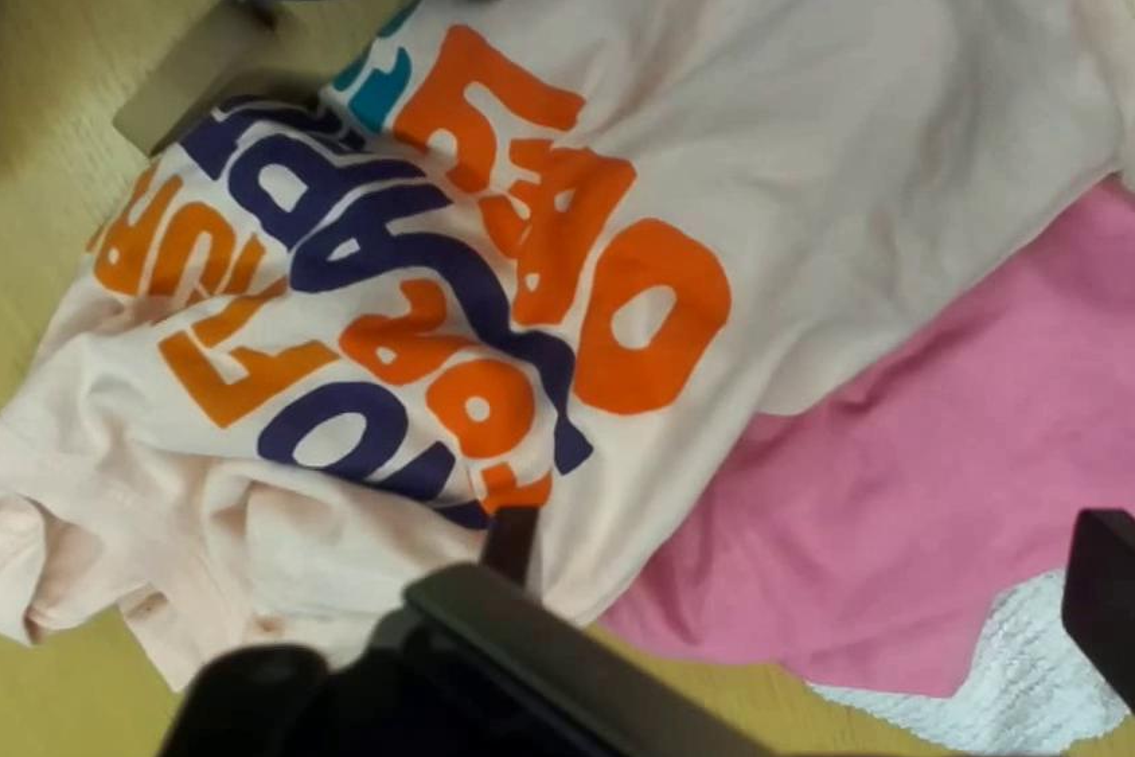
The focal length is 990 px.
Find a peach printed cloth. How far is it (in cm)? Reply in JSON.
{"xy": [686, 202], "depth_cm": 22.5}
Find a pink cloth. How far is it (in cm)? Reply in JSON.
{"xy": [968, 461], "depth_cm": 24.4}
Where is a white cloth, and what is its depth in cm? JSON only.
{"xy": [1017, 683], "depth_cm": 28.4}
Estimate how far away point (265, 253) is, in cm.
26.5
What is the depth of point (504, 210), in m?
0.264
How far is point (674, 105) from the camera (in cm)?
22.6
